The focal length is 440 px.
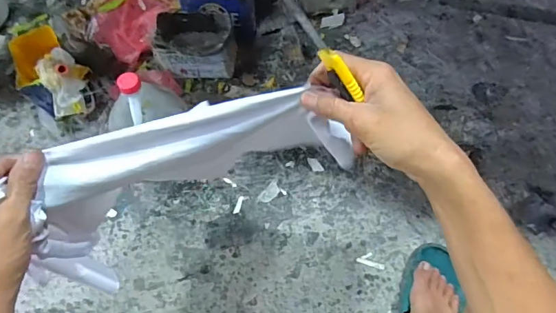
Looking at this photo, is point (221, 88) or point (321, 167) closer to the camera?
point (321, 167)

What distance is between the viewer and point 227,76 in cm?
106.2

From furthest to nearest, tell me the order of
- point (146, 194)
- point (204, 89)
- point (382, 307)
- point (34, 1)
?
1. point (34, 1)
2. point (204, 89)
3. point (146, 194)
4. point (382, 307)

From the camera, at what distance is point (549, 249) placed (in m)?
0.856

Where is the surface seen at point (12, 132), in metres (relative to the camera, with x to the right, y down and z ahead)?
(-0.620, -0.056, 1.049)

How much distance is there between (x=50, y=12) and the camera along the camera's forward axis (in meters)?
1.187

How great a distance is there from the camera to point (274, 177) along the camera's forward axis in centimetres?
95.7

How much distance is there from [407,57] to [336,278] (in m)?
0.563

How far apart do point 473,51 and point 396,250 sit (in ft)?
1.732

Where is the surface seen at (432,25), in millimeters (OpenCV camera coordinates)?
(390, -329, 1102)

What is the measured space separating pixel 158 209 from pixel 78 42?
0.515m

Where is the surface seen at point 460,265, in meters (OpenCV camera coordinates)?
(0.138, 0.083, 0.336)

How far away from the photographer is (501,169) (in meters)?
0.956

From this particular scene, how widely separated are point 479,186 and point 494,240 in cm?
3.9

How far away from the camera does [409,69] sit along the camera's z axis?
1.058 m

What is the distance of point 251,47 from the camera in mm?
1076

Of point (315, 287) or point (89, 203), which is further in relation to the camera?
point (315, 287)

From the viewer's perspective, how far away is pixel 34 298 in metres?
0.884

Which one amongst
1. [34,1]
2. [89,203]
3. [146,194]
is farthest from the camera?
[34,1]

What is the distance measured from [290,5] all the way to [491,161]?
0.613 m

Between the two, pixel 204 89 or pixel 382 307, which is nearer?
pixel 382 307

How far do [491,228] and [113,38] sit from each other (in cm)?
99.2

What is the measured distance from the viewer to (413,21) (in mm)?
1120
